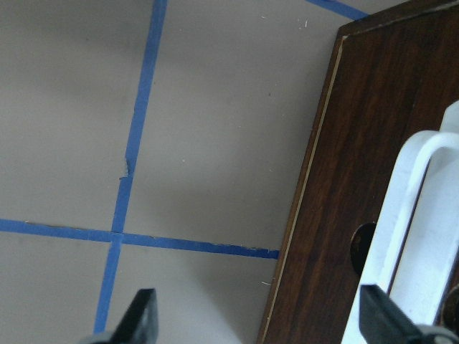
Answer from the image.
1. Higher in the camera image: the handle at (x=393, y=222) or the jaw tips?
The handle at (x=393, y=222) is higher in the camera image.
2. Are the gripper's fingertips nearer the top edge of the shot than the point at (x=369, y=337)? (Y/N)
Y.
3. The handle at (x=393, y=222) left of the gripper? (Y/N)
N.
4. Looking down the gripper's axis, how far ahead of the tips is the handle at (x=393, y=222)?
Roughly 0.006 m ahead of the tips.
